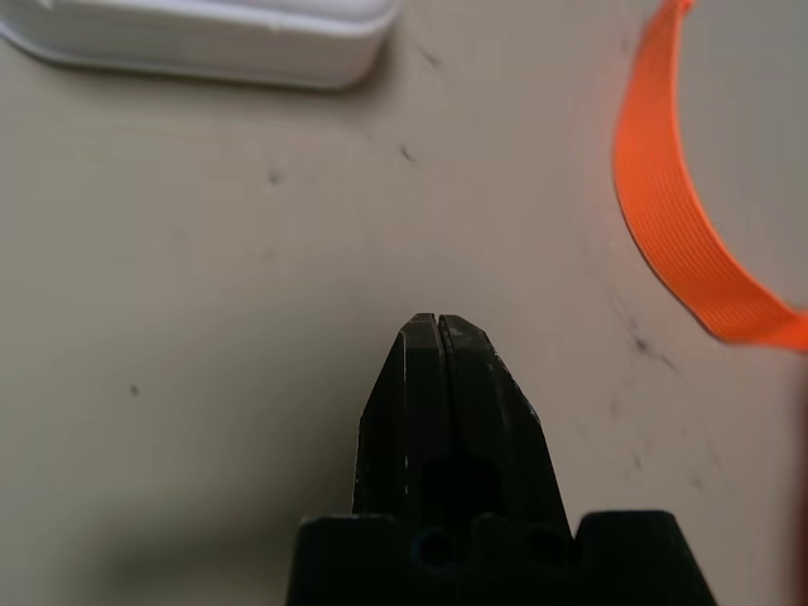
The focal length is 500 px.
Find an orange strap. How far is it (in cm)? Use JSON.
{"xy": [668, 191], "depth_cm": 15.3}
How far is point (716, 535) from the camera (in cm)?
15.6
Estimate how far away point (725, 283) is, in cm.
15.7
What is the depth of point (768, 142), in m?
0.189
